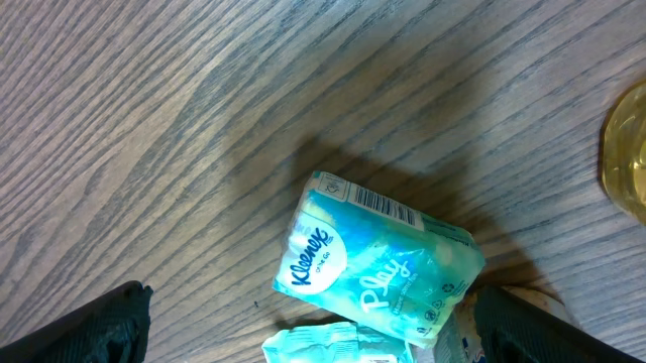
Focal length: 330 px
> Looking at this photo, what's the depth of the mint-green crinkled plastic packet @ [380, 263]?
The camera is 5.0 in from the mint-green crinkled plastic packet @ [380, 263].
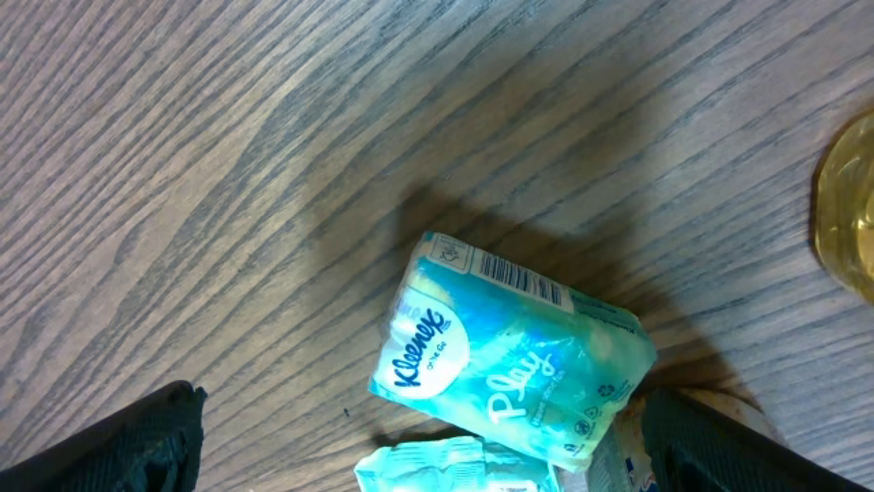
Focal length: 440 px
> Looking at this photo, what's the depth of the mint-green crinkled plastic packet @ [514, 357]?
The camera is 5.0 in from the mint-green crinkled plastic packet @ [514, 357].
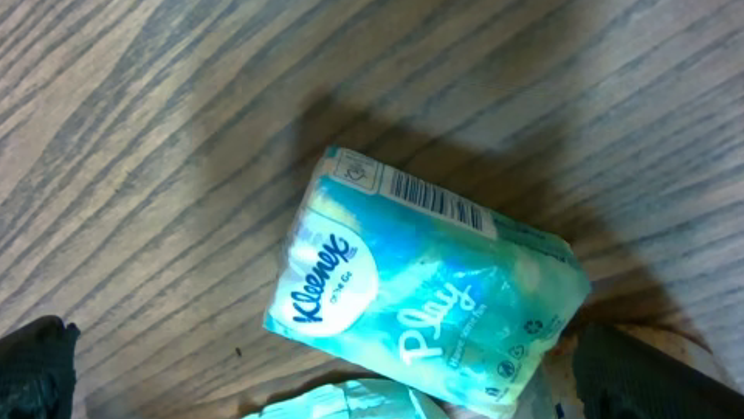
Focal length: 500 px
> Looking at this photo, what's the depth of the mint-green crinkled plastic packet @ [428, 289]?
The camera is 5.0 in from the mint-green crinkled plastic packet @ [428, 289].
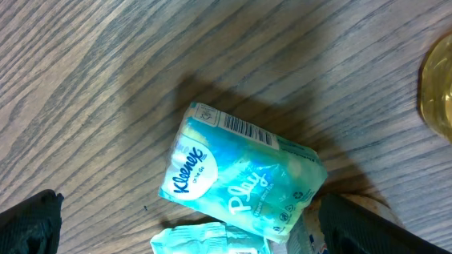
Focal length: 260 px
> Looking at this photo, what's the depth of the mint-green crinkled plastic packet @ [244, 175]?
The camera is 5.0 in from the mint-green crinkled plastic packet @ [244, 175].
